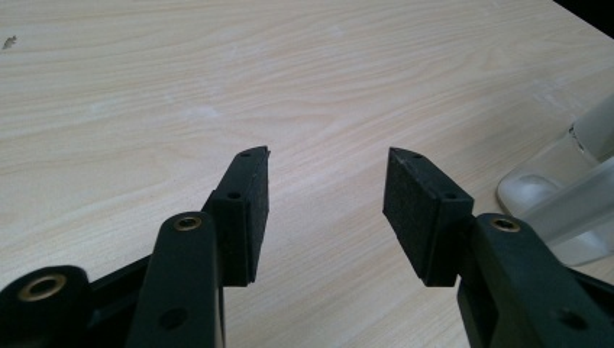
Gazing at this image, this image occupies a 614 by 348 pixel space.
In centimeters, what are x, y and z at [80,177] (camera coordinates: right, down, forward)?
(-12.7, 0.2, 17.5)

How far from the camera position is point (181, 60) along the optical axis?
9.63 inches

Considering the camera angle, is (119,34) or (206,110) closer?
(206,110)

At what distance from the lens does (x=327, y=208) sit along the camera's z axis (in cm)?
19.7

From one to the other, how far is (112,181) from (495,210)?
0.25m

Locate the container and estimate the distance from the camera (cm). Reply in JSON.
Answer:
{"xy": [572, 218], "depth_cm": 15.6}

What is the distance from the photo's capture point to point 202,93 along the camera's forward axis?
0.23 m

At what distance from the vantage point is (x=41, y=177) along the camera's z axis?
0.17 meters

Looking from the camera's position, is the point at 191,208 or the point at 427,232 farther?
the point at 191,208

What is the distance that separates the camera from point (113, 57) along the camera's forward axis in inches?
9.14

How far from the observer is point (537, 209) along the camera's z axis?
168 millimetres

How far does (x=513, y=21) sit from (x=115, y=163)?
19.59 inches

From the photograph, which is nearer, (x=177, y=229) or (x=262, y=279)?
(x=177, y=229)

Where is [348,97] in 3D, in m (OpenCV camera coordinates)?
(0.034, -0.063, 0.261)

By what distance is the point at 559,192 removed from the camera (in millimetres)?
158

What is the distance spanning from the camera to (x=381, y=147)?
236 mm

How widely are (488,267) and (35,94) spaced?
26.1 cm

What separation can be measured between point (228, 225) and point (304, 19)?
0.944ft
